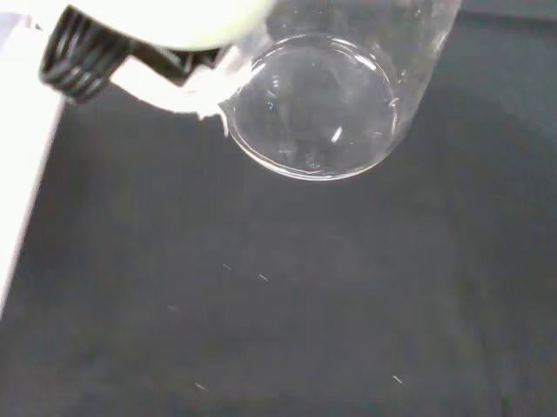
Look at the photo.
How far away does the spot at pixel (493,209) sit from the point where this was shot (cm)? The depth is 37.5 centimeters.
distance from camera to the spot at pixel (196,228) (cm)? Approximately 33.8 centimeters.
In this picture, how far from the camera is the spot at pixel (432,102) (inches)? Approximately 17.0 inches.
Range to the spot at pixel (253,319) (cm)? Looks like 30.7 centimeters.
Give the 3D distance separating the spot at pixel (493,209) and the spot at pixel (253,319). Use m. Estimated: 0.189 meters.
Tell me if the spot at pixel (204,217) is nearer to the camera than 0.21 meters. nope
